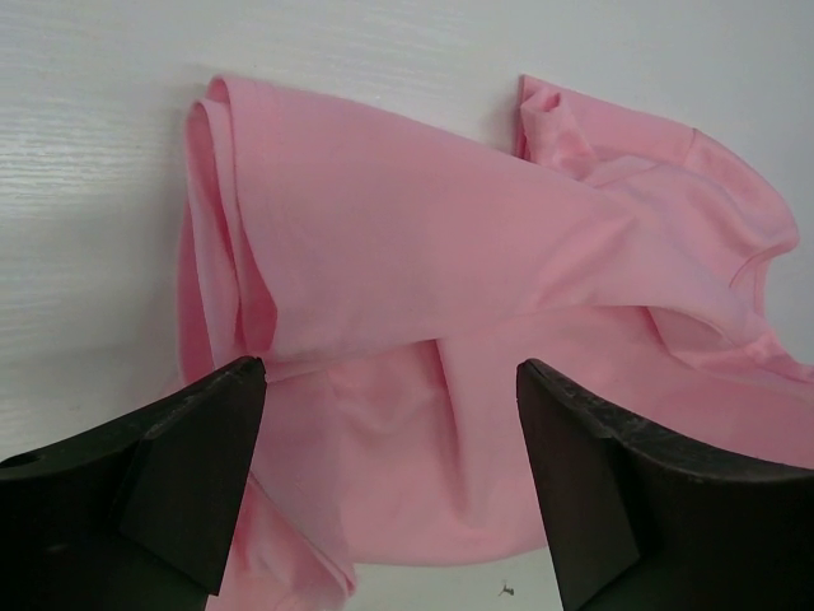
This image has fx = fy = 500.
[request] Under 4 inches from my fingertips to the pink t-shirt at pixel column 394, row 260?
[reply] yes
